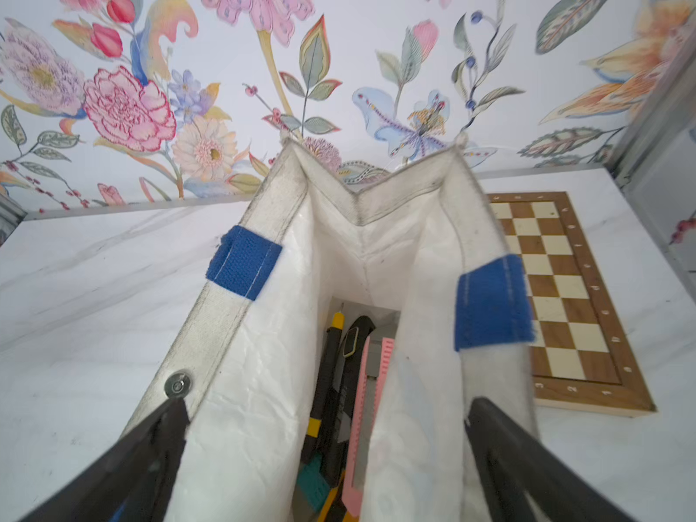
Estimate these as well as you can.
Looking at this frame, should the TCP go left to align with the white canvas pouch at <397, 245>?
no
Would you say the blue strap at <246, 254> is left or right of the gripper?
left
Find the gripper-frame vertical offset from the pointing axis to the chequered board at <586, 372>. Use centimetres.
down 12.3
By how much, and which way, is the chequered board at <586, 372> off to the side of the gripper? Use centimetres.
right 23.5
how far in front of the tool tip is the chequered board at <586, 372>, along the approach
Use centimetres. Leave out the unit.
13.0
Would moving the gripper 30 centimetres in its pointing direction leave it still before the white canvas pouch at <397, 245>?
no
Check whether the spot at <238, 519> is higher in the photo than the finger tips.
no
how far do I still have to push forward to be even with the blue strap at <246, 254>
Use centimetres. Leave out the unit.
9.8
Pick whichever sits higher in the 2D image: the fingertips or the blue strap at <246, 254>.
the blue strap at <246, 254>
